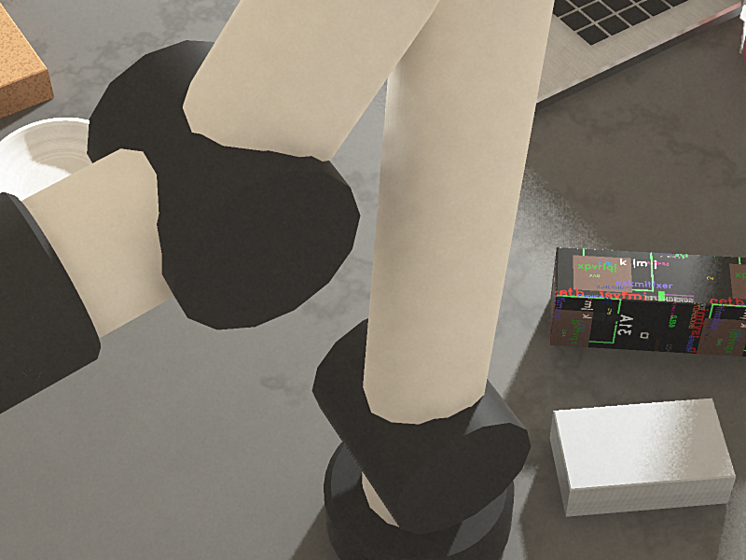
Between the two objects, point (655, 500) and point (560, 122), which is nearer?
point (655, 500)

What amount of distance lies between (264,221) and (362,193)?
1.401 feet

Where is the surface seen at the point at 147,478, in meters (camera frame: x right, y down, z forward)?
(-0.124, 0.110, 0.792)

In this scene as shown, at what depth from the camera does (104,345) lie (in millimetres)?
854

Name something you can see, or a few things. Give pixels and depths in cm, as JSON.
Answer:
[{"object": "block", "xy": [641, 457], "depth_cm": 76.3}]

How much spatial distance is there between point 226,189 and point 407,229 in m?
0.10

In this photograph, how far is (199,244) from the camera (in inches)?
19.70

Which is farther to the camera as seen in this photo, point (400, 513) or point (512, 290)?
point (512, 290)

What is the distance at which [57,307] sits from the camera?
494 millimetres

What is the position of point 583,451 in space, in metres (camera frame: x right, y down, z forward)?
(0.112, 0.092, 0.767)

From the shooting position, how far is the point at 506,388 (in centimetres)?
82.8

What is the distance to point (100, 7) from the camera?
3.500ft

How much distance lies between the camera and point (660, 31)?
1019 millimetres

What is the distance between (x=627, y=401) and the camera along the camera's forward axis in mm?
821

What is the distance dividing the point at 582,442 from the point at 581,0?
0.40m

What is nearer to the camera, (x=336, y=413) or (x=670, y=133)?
(x=336, y=413)

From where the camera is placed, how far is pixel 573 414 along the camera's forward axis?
78.2 centimetres

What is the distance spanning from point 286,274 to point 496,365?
1.067 feet
